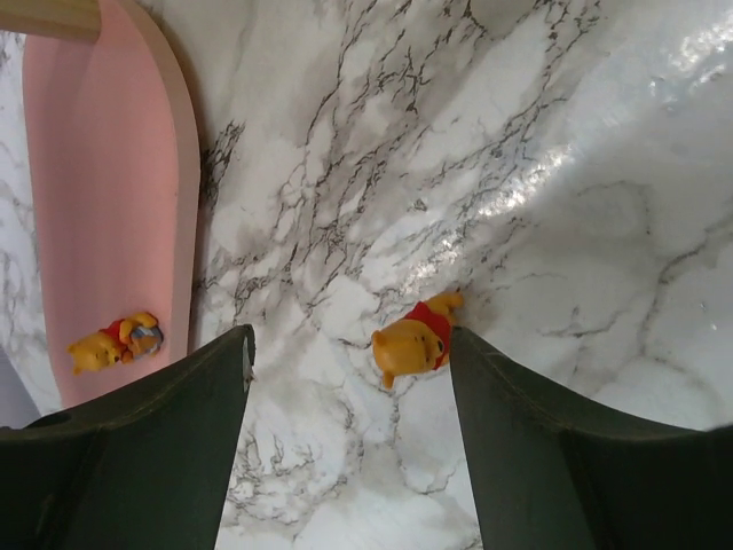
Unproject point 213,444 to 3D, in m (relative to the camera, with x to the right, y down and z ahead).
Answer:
(-0.039, 0.041, 0.113)

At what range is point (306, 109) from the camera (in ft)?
0.75

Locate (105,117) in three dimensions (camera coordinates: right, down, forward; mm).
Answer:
(-163, -101, 275)

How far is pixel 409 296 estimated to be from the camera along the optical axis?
0.22 meters

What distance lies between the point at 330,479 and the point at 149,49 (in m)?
0.28

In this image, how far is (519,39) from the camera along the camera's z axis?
0.547ft

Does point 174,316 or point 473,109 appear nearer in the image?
point 473,109

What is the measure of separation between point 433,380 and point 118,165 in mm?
234

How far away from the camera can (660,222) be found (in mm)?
158

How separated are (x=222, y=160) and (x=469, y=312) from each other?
172 mm

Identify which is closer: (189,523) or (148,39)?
(189,523)

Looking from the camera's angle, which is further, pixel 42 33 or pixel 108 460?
pixel 42 33

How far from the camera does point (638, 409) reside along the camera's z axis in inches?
7.03

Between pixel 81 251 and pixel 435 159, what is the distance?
0.938 feet

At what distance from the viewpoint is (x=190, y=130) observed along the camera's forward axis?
0.826 feet

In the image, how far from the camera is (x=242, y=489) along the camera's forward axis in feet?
1.18

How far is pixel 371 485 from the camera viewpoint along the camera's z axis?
0.28 m
